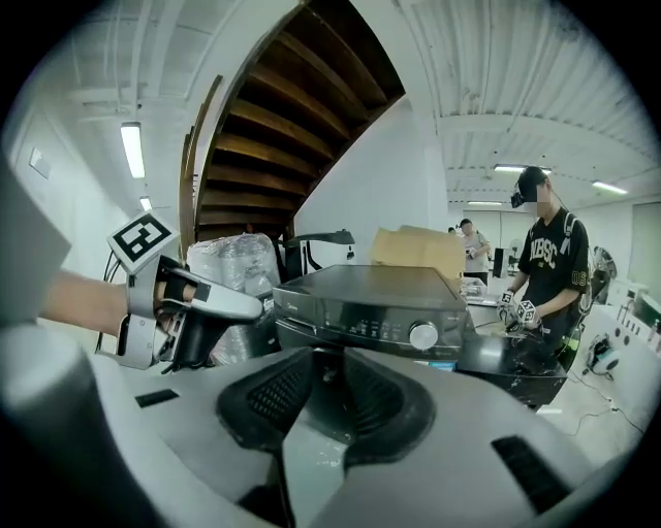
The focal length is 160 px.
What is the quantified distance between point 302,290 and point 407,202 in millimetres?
1360

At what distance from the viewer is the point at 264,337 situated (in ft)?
3.18

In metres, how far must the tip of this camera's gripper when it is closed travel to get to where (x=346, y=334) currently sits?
0.32

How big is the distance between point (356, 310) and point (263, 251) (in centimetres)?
82.2

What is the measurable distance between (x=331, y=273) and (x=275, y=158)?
48.25 inches

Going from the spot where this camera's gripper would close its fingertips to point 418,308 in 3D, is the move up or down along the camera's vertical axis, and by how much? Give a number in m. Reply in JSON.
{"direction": "down", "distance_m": 0.033}

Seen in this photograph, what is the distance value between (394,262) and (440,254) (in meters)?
0.27

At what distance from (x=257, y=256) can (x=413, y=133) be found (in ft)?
5.84

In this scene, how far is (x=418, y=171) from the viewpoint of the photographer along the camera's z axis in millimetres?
1203

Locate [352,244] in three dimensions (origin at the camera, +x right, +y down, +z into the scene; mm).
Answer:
(220, -249, 1510)

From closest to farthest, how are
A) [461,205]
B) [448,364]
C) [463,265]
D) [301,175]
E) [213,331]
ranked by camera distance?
[213,331]
[448,364]
[463,265]
[301,175]
[461,205]

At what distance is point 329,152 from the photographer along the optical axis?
1.43m

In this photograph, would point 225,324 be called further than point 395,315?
No

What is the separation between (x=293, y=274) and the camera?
1499 mm

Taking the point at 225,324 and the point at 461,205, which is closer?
the point at 225,324

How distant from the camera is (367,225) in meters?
1.53

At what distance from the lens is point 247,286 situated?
2.922ft

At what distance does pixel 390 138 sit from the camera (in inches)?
48.01

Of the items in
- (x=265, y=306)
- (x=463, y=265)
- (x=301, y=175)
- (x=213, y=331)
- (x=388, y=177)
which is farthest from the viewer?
(x=301, y=175)

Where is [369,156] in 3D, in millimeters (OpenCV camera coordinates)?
(397, -1165, 1362)

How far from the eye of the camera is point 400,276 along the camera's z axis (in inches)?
23.05

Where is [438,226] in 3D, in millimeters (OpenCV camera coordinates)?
(1157, -471, 1447)

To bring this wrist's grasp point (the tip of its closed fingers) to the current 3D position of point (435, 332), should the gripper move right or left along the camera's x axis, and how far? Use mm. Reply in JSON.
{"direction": "right", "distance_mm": 235}

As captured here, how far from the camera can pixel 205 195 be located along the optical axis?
3.621 feet

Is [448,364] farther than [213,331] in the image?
Yes

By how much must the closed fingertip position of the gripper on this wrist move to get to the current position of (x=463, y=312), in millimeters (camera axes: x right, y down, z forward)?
(297, 40, 168)

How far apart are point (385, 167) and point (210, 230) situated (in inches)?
77.72
